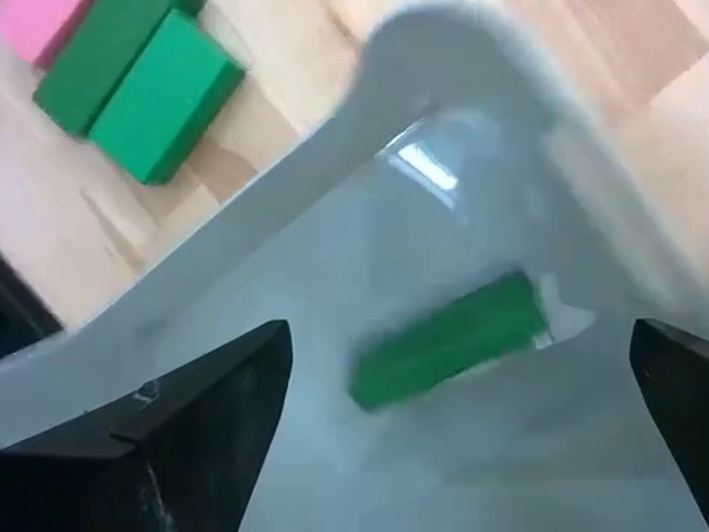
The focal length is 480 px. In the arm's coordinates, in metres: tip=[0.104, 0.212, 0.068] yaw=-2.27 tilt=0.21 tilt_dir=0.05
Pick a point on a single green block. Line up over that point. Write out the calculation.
Single green block: at (445, 340)
Where the gripper would land: (484, 270)
Offset right in the image ≈ -0.012 m
Offset up in the image ≈ -0.021 m
Image right, in the arm's axes = (cos(yaw), sin(yaw)) = (cos(-2.27), sin(-2.27)) = (-0.644, -0.765)
Image up, in the arm's axes = (-sin(yaw), cos(yaw)) = (0.765, -0.644)
Move = offset right * image right + offset up * image up = -0.012 * (-0.644, -0.765) + (-0.021) * (0.765, -0.644) = (-0.008, 0.023) m
Target = tip + move = (0.104, 0.212) + (-0.008, 0.023) = (0.096, 0.235) m
Distance to move = sqrt((-0.008)^2 + 0.023^2) = 0.024 m
Lined up to begin with (within 0.02 m)? 0.024 >= 0.02, so no
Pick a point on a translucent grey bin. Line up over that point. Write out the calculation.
Translucent grey bin: at (460, 192)
Where the gripper would land: (484, 270)
Offset right in the image ≈ -0.010 m
Offset up in the image ≈ 0.029 m
Image right, in the arm's axes = (cos(yaw), sin(yaw)) = (cos(-2.27), sin(-2.27)) = (-0.644, -0.765)
Image up, in the arm's axes = (-sin(yaw), cos(yaw)) = (0.765, -0.644)
Move = offset right * image right + offset up * image up = -0.010 * (-0.644, -0.765) + 0.029 * (0.765, -0.644) = (0.029, -0.011) m
Target = tip + move = (0.104, 0.212) + (0.029, -0.011) = (0.133, 0.201) m
Distance to move = sqrt(0.029^2 + (-0.011)^2) = 0.031 m
Lined up to begin with (within 0.02 m)? 0.031 >= 0.02, so no
